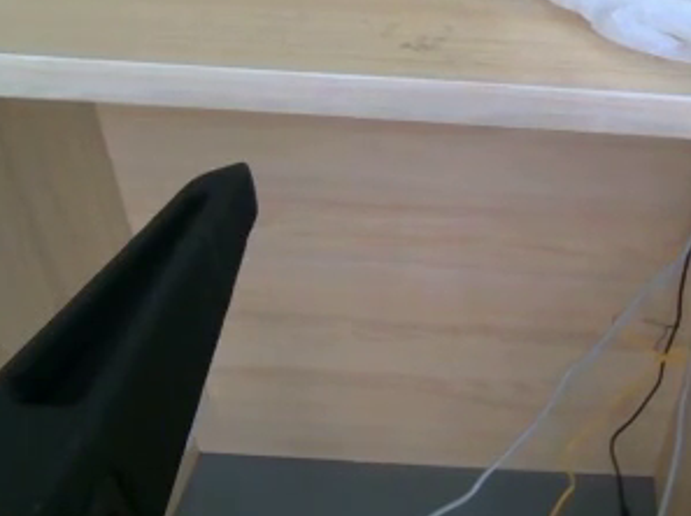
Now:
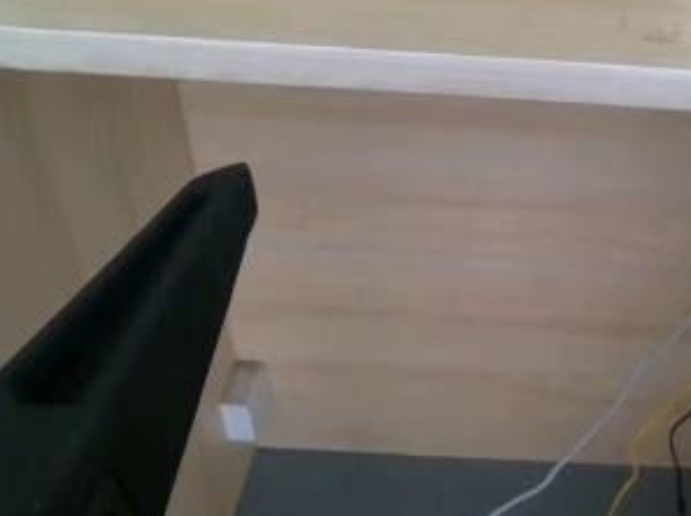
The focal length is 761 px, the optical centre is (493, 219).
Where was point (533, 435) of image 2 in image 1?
[472, 441]
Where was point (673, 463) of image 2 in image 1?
[614, 472]
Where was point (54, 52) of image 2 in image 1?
out of view
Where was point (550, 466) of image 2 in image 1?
[479, 473]
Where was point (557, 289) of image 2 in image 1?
[483, 294]
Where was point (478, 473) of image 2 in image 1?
[415, 478]
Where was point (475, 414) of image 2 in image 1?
[411, 420]
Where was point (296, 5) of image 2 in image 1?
[58, 12]
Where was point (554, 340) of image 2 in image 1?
[485, 346]
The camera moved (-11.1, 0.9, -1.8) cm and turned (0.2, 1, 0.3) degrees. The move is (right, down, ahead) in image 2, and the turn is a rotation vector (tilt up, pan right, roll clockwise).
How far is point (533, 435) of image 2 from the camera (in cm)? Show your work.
Match in image 1: (472, 441)
Lens distortion: small
With the camera's turn undone = (472, 441) rotated by (-0.2, -1, -0.3) degrees = (460, 444)
Parallax in x = 460 - 533 = -73 px
Pixels from centre = 460 - 493 = -33 px
Depth = (focal length · move right - pixels from centre · move ahead) / parallax = (761 · (-11.1) - (-33) · (-1.8)) / (-73) = (-8447.1 - 59.4) / (-73) = -8506.5 / (-73) = 116.5 cm
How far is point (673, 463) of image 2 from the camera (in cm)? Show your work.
Match in image 1: (614, 472)
Lens distortion: small
With the camera's turn undone = (614, 472) rotated by (-0.2, -1, -0.3) degrees = (602, 474)
Parallax in x = 602 - 673 = -71 px
Pixels from centre = 602 - 493 = 109 px
Depth = (focal length · move right - pixels from centre · move ahead) / parallax = (761 · (-11.1) - 109 · (-1.8)) / (-71) = (-8447.1 - (-196.2)) / (-71) = -8250.9 / (-71) = 116.2 cm
